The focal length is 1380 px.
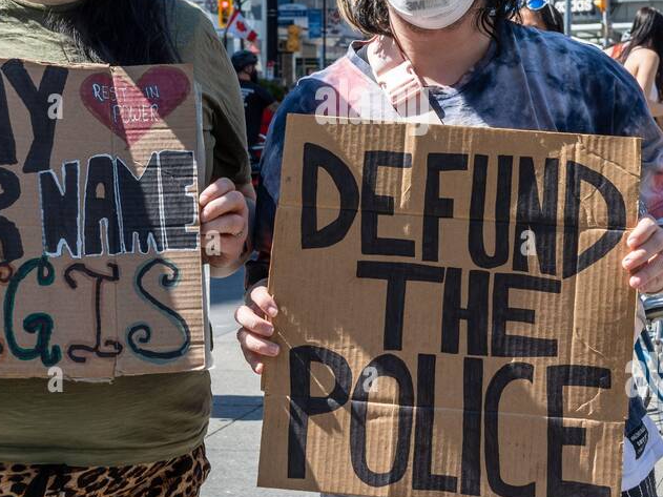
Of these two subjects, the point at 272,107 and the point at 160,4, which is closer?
the point at 160,4

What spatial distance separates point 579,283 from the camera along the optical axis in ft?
8.22

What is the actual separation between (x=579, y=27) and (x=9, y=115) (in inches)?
2862

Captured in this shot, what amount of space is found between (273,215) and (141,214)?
263mm

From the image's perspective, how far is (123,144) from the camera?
262 cm

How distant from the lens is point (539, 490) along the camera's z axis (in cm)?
249

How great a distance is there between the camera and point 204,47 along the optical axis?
283 centimetres

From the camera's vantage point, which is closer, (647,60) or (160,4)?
(160,4)

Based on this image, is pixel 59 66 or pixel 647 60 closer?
pixel 59 66

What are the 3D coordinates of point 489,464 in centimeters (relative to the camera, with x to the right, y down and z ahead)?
(28, 39, 250)

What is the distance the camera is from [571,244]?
2.52m

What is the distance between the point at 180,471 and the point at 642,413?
935 millimetres

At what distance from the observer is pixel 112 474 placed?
2663 millimetres

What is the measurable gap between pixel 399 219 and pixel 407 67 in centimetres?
35

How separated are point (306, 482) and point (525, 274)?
547 mm

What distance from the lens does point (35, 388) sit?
103 inches

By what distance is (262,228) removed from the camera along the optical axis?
8.98ft

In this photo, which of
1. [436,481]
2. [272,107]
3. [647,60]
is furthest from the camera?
[272,107]

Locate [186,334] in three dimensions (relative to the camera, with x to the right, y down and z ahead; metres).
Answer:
(-0.27, 0.16, 2.60)

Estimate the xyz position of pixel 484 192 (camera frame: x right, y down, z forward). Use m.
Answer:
(0.28, -0.10, 2.52)

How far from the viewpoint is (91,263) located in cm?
259

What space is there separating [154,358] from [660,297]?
3552 millimetres

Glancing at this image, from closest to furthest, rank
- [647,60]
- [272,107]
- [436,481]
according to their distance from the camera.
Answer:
[436,481], [647,60], [272,107]
